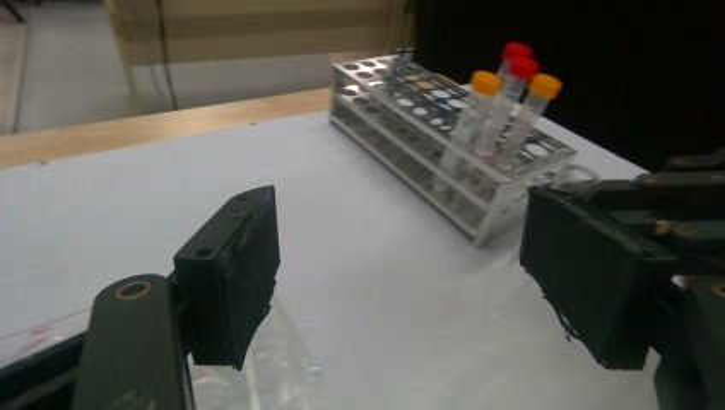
point (x=404, y=108) z distance from camera (cm): 34.7
point (x=447, y=35) depth value (cm): 134.3
viewer distance to point (x=460, y=31) (cm): 128.3
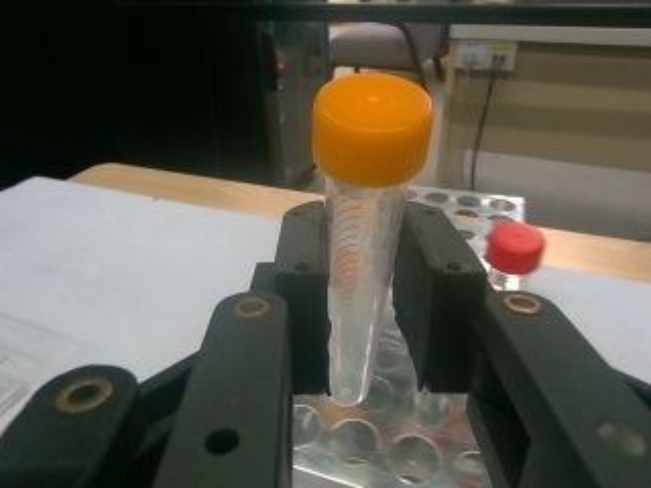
point (x=338, y=139) z distance from camera (cm): 6.5
point (x=350, y=397) depth value (cm): 13.8
viewer distance to point (x=556, y=271) (cm): 37.3
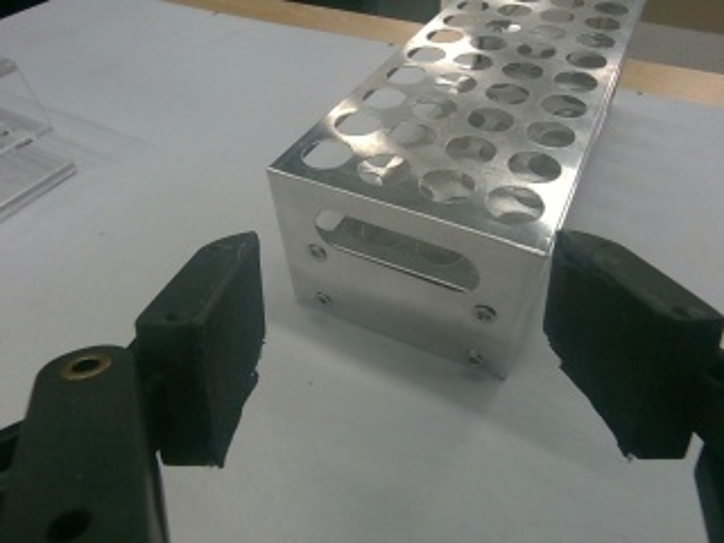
point (x=342, y=421) z distance from camera (cm): 18.9
point (x=693, y=265) depth value (cm): 23.5
viewer distance to point (x=682, y=236) (cm): 24.9
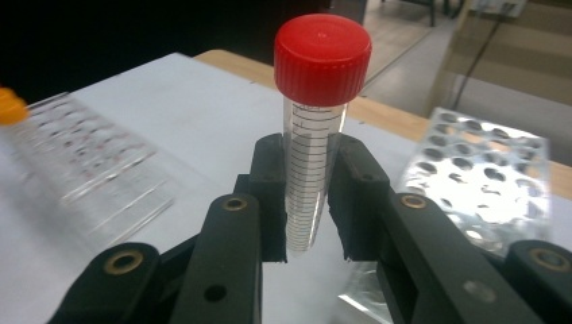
point (x=355, y=134) z distance from camera (cm): 39.3
point (x=556, y=239) depth value (cm): 28.0
viewer distance to point (x=286, y=89) (cm): 6.3
